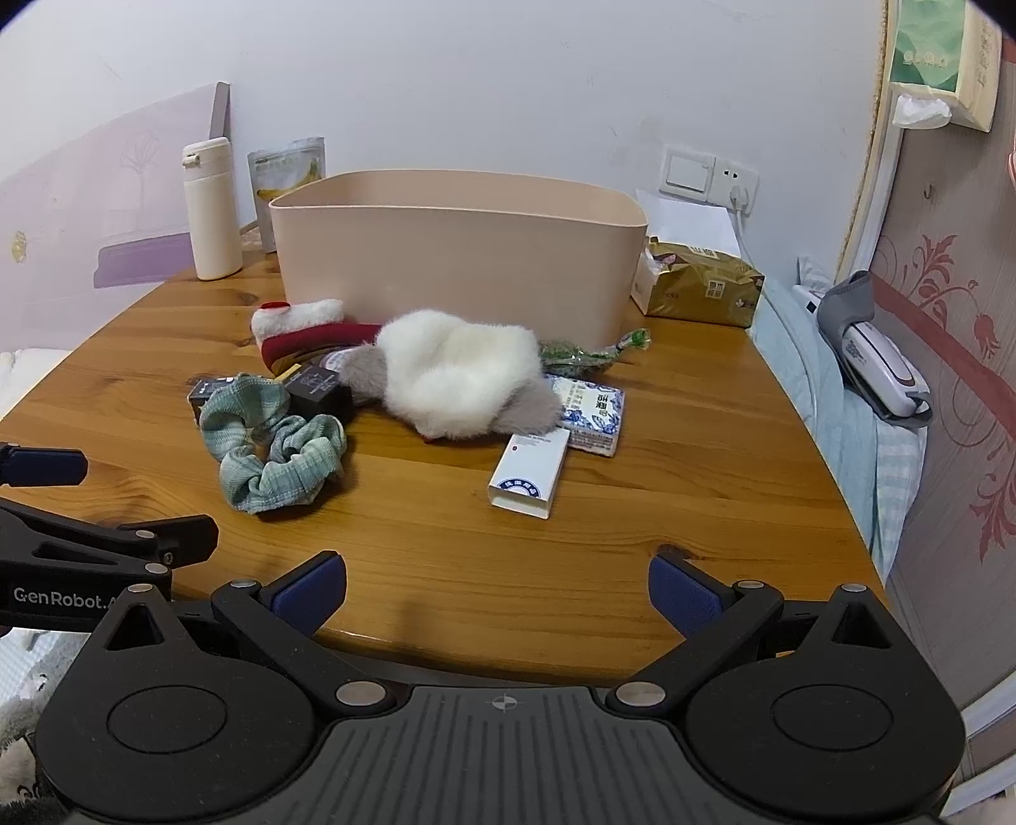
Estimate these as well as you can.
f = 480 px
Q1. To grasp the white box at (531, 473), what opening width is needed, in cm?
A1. 3.1 centimeters

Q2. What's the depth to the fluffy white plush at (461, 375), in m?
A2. 0.265 meters

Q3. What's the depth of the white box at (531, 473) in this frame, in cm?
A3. 24.7 centimeters

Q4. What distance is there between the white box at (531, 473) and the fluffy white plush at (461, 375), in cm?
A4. 6.9 centimeters

